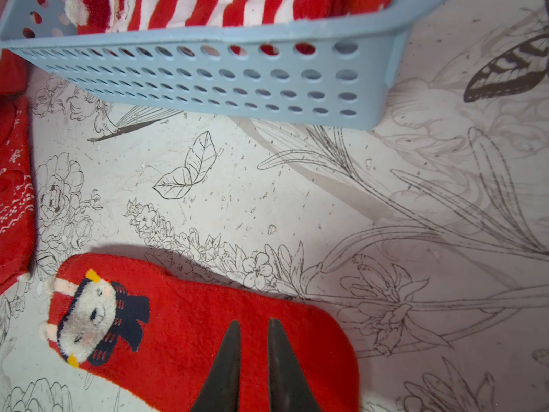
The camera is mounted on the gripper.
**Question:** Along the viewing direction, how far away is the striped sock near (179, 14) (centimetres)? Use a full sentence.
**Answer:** Along the camera's viewing axis, the striped sock near (179, 14) is 17.0 centimeters out.

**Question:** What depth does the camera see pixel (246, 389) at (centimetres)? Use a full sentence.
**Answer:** From the viewpoint of this photo, pixel (246, 389) is 13.5 centimeters away.

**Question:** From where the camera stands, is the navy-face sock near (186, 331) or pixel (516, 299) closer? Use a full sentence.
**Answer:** Of the navy-face sock near (186, 331) and pixel (516, 299), the shallower in depth is pixel (516, 299).

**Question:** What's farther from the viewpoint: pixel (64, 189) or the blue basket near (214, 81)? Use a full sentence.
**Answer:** Between pixel (64, 189) and the blue basket near (214, 81), the greater distance from the camera belongs to pixel (64, 189).

